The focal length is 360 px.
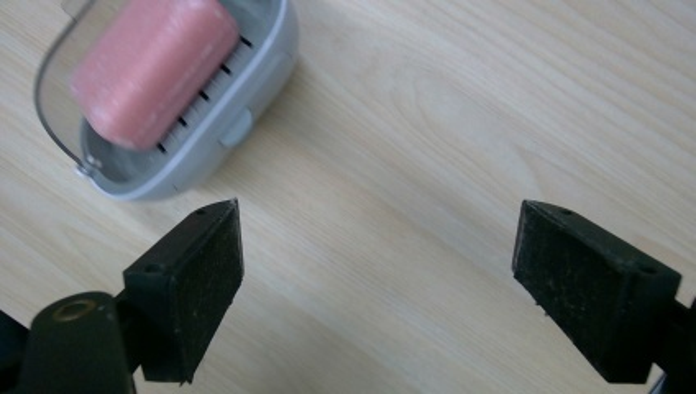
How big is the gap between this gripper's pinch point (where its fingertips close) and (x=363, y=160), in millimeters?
101

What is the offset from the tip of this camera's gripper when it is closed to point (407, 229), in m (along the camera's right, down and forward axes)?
(0.027, 0.010, 0.098)

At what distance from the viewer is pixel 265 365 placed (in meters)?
0.216

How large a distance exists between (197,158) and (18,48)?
0.155 metres

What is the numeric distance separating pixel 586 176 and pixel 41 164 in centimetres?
32.9

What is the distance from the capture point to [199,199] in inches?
8.34

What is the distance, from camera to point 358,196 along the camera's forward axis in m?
0.209

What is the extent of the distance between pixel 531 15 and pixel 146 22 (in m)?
0.207

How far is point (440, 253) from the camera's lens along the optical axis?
0.210 metres

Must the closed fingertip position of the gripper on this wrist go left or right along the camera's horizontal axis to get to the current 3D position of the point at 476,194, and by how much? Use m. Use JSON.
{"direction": "right", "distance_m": 0.067}

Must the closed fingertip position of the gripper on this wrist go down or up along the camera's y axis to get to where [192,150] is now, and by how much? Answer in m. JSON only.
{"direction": "up", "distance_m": 0.031}

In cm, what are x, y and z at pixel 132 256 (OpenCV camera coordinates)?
(-13.0, 3.6, 21.5)

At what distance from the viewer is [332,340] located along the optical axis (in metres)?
0.214

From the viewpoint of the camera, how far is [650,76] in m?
0.207

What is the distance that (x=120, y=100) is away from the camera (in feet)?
0.539

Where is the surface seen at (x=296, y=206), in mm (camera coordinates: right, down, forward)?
(-30, 5, 210)

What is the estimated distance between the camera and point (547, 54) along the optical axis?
20.8cm

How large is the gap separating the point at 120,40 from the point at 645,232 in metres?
0.300

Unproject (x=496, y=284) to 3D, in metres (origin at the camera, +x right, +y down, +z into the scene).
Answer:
(0.089, 0.052, 0.210)

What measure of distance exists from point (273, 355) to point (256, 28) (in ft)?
0.605

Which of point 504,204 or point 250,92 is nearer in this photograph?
point 250,92

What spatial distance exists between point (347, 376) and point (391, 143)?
14.2cm

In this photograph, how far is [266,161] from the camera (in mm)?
210

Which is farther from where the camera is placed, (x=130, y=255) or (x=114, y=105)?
(x=130, y=255)

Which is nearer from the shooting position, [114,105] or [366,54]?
[114,105]
